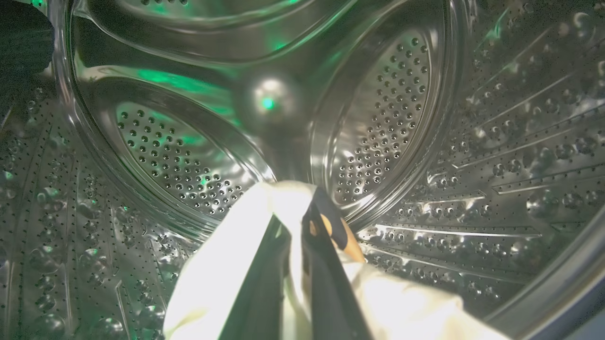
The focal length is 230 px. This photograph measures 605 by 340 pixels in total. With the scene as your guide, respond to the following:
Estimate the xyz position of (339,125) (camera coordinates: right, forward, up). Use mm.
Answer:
(51, 302, 50)

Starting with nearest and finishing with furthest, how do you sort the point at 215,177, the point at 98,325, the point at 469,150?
the point at 98,325 < the point at 469,150 < the point at 215,177

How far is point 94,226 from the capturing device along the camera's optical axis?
22.1cm

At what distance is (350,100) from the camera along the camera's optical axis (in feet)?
0.959

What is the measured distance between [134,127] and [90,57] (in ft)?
0.259

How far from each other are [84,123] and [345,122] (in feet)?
0.964

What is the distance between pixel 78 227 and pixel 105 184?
0.056 metres

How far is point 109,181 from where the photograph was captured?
25.6cm

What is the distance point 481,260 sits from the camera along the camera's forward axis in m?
0.197

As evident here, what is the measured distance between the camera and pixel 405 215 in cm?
29.1

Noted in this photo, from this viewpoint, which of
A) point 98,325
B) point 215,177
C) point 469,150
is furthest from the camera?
point 215,177

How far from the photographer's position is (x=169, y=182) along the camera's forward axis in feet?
0.974

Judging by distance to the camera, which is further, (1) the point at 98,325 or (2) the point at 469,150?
(2) the point at 469,150

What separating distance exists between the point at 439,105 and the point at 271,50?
201 millimetres

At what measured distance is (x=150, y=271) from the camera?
0.242 m

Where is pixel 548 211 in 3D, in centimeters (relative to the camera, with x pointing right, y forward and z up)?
(18.0, 16.0, -3.5)

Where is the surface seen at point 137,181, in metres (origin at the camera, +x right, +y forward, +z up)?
(-0.199, 0.281, -0.021)

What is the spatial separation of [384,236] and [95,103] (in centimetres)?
36.9

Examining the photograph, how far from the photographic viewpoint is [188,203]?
1.013ft

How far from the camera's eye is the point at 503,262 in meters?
0.181

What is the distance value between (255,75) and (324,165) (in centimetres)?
14.2

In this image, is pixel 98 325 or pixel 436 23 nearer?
pixel 98 325
